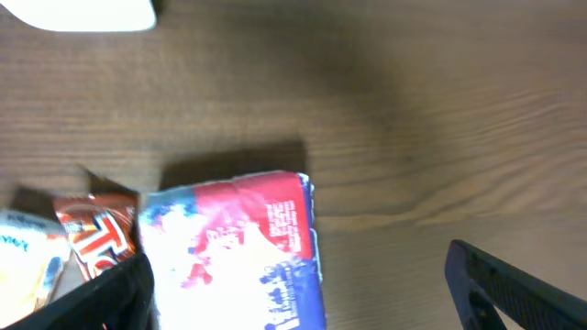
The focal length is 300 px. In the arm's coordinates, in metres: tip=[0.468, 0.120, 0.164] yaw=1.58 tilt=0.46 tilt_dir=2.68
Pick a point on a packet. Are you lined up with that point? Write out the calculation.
Packet: pixel (35, 251)
Going straight down, the gripper lands at: (255, 211)
Offset right in the image ≈ -0.146 m
Offset up in the image ≈ -0.027 m
Image right, in the arm's axes = (cos(yaw), sin(yaw)) = (cos(1.58), sin(1.58)) = (-0.009, 1.000)
Image up, in the arm's axes = (-sin(yaw), cos(yaw)) = (-1.000, -0.009)
Move = offset right · image right + offset up · image up = -0.146 · (-0.009, 1.000) + (-0.027) · (-1.000, -0.009) = (0.028, -0.146) m
Goal = tip + move = (0.468, 0.120) + (0.028, -0.146) = (0.496, -0.026) m
Distance to move = √(0.028² + (-0.146)²) = 0.149 m
Lined up (within 0.02 m)? 0.149 ≥ 0.02, so no
